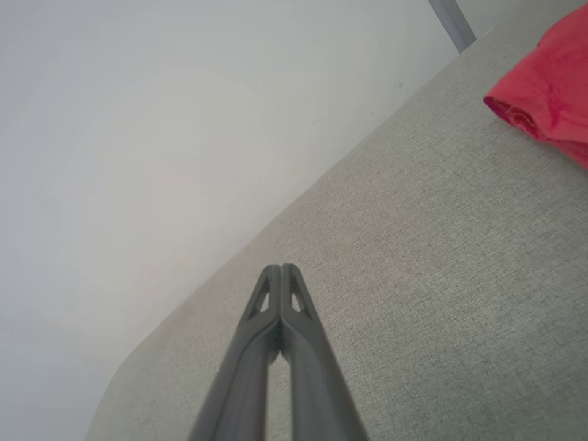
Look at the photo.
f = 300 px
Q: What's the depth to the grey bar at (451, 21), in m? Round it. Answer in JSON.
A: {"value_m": 0.50}
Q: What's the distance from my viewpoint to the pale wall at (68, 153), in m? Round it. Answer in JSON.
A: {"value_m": 0.54}
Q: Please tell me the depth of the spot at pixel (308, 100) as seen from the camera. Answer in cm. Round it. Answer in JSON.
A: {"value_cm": 55}
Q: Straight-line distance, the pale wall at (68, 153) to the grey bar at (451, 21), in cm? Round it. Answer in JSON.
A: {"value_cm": 72}
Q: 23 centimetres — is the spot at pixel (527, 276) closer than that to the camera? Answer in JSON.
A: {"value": true}
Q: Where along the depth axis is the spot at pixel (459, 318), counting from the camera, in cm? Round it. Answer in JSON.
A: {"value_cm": 17}
